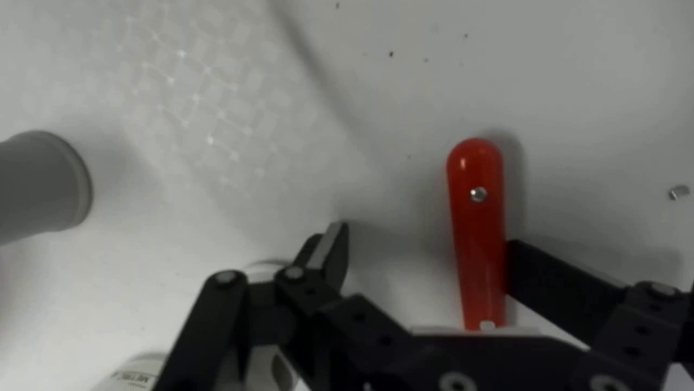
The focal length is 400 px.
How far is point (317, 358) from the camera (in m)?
0.110
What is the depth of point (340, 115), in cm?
14.6
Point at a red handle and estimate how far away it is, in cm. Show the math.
Position in the image: (475, 161)
Edge pixels: (453, 235), (504, 233)
Span in the image = sqrt((504 - 453)**2 + (235 - 233)**2) = 51 px
Actual span ~ 1.7 cm
Depth = focal length * actual span / span in the image = 400 * 1.7 / 51 = 13.3 cm
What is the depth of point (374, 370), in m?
0.083
